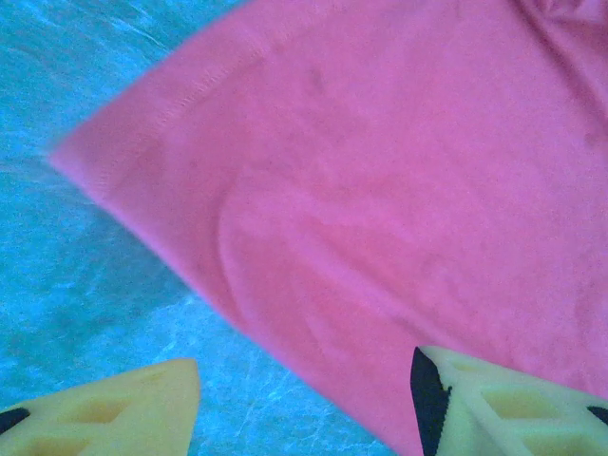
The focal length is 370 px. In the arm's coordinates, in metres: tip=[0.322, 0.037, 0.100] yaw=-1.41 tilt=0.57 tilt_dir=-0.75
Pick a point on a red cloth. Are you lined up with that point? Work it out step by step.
Red cloth: pixel (372, 176)
Where the gripper would land: (217, 284)
Error right in the picture ≈ 0.088 m
Error up in the picture ≈ 0.050 m
Picture right, in the arm's axes = (cos(yaw), sin(yaw)) = (cos(-1.41), sin(-1.41)) = (0.160, -0.987)
Picture up, in the arm's axes = (-sin(yaw), cos(yaw)) = (0.987, 0.160)
Move = error right × picture right + error up × picture up = 0.088 × (0.160, -0.987) + 0.050 × (0.987, 0.160) = (0.063, -0.079) m
Goal = tip + move = (0.322, 0.037) + (0.063, -0.079) = (0.385, -0.042) m
Length of the move = √(0.063² + (-0.079)²) = 0.101 m
Lined up (within 0.02 m)? 0.101 ≥ 0.02, so no
